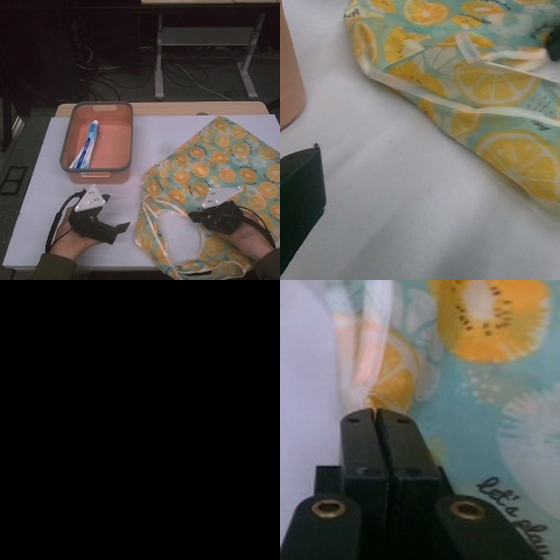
**camera to the spot at pixel column 431, row 299 distance pls
I need it in inches. Use a full sentence.**
The spot at pixel column 431, row 299 is at a depth of 6 inches.

**camera to the spot at pixel column 395, row 544 distance pls
I need it in inches. Use a full sentence.**
The spot at pixel column 395, row 544 is at a depth of 3 inches.

**camera to the spot at pixel column 406, row 325 distance pls
I need it in inches. Use a full sentence.**
The spot at pixel column 406, row 325 is at a depth of 5 inches.

**camera to the spot at pixel column 378, row 545 distance pls
I need it in inches. Use a full sentence.**
The spot at pixel column 378, row 545 is at a depth of 3 inches.

**camera to the spot at pixel column 487, row 528 distance pls
I need it in inches. Use a full sentence.**
The spot at pixel column 487, row 528 is at a depth of 3 inches.

